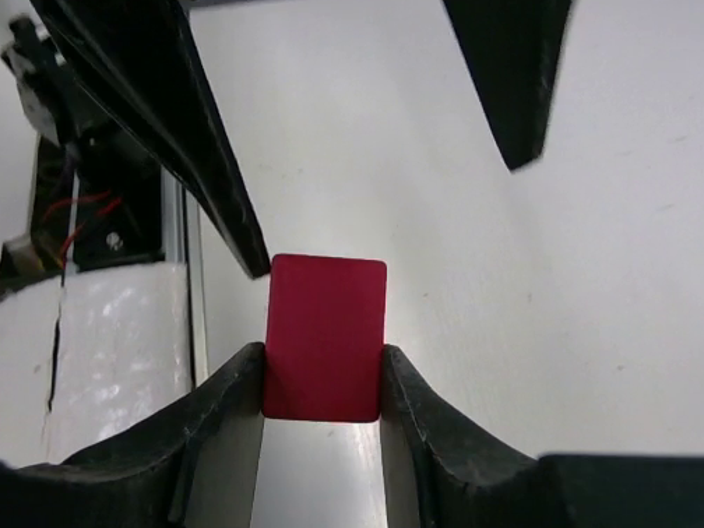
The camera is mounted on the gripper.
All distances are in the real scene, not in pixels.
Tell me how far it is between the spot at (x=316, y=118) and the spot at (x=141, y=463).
approx 48.1 cm
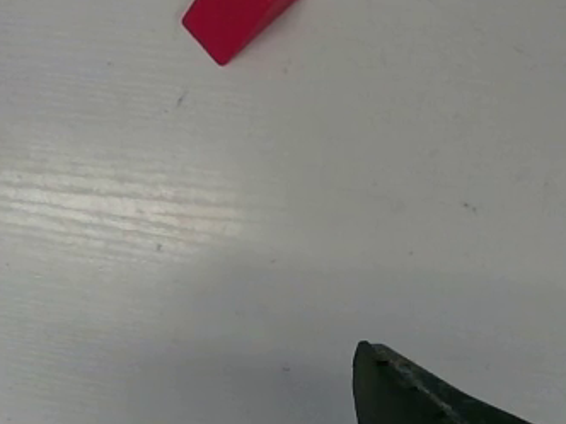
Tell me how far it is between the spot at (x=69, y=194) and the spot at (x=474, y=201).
approx 19.0 cm
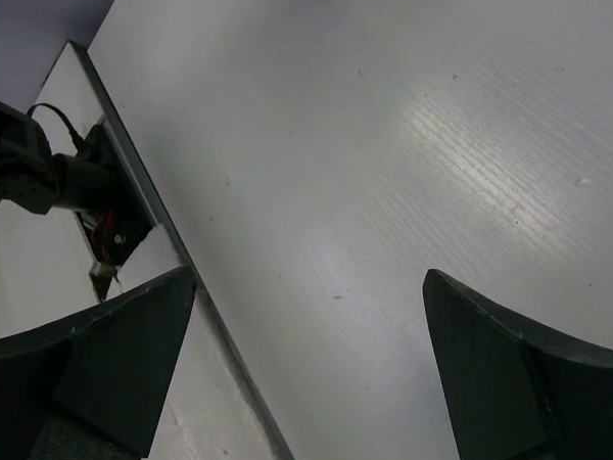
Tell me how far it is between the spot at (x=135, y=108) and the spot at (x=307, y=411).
approx 41.2 cm
